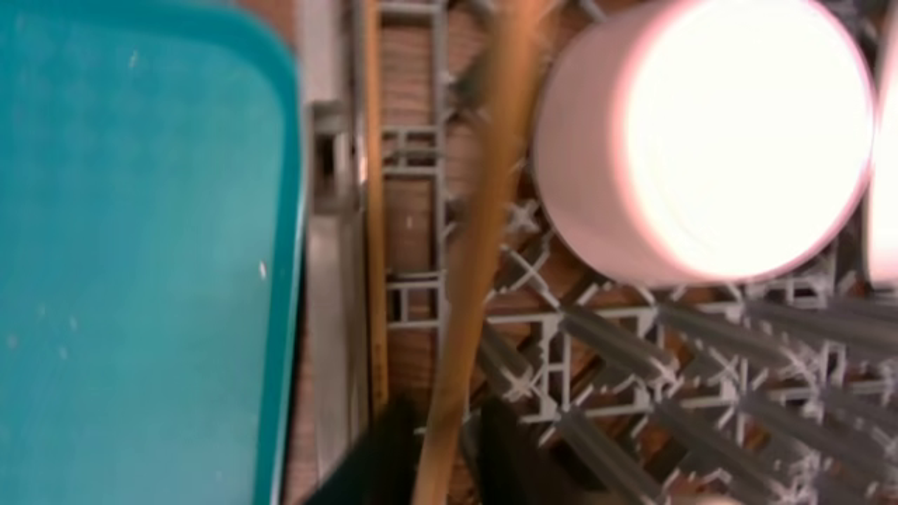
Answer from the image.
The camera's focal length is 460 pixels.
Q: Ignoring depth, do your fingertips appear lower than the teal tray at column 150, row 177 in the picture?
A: yes
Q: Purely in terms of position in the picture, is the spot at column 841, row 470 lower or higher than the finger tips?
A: lower
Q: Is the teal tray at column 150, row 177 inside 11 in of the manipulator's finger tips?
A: yes
